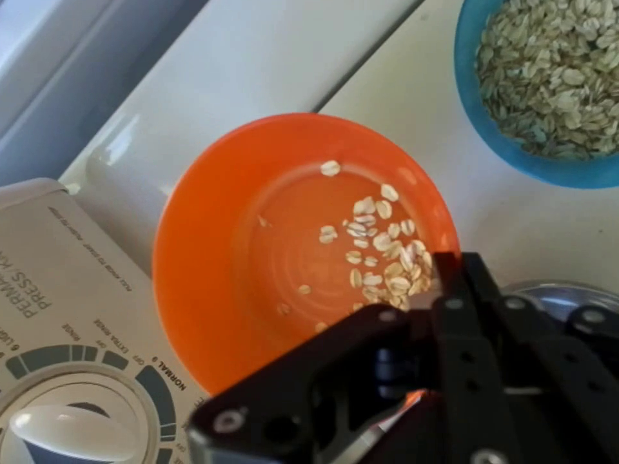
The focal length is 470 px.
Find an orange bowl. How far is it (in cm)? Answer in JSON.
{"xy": [209, 258], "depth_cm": 19.7}
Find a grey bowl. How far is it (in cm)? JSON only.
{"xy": [565, 299], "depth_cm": 24.3}
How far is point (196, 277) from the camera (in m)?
0.19
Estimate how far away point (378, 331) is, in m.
0.11
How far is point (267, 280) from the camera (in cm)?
20.6
